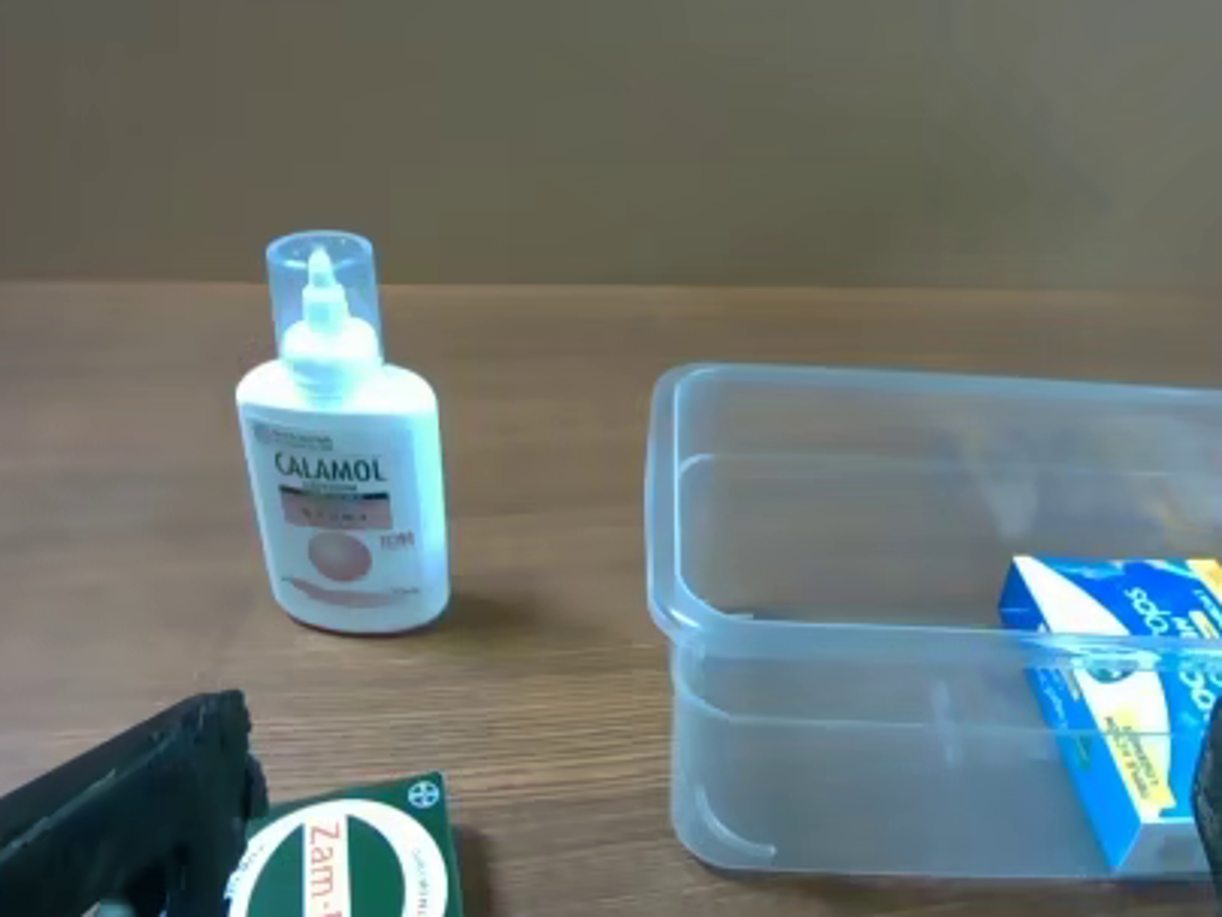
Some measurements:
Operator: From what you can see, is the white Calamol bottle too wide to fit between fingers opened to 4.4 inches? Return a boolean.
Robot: False
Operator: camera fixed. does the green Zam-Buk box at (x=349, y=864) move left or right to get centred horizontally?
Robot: right
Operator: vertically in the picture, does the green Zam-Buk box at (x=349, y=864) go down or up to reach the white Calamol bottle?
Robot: up
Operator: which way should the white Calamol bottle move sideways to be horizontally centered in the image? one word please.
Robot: right
